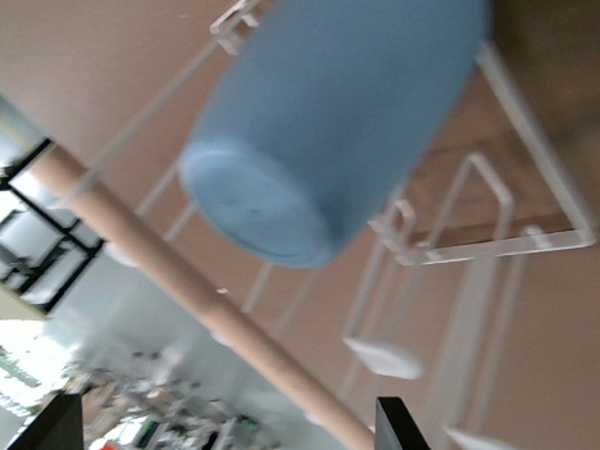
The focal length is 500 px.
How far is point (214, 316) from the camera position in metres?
0.19

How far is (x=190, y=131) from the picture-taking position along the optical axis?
387 mm

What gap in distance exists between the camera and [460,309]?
313mm

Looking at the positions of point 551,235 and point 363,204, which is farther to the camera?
point 551,235

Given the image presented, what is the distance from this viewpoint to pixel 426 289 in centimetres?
42.0

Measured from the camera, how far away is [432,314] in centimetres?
44.6

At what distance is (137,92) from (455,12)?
0.27m

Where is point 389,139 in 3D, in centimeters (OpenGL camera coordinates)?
(2.9, 2.8, -16.6)

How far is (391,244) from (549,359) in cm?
17.3

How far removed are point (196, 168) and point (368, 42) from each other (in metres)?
0.07

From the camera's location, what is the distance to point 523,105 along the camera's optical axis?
25.6 cm

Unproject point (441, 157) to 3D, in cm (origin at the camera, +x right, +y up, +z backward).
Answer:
(8.4, 4.1, -30.2)

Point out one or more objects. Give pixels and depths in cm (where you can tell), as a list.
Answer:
- white wire rack (544, 160)
- light-blue cup (342, 89): 15.7 cm

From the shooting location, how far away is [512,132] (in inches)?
10.61

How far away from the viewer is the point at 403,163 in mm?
176

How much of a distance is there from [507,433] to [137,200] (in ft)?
1.59

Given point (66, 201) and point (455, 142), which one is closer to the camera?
point (66, 201)
